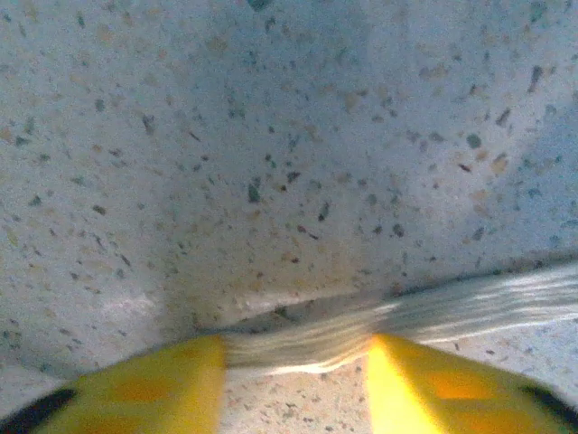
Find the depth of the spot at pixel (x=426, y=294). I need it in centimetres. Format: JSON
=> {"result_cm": 8.9}
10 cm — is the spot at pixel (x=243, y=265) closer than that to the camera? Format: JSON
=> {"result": true}
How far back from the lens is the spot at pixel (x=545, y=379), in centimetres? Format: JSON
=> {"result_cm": 10.1}
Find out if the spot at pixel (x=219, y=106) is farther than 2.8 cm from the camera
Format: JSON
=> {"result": true}
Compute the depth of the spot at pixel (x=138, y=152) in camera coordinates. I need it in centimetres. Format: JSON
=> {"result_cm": 7.4}
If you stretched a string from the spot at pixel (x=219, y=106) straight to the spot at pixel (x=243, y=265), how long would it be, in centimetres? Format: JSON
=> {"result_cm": 3.7}
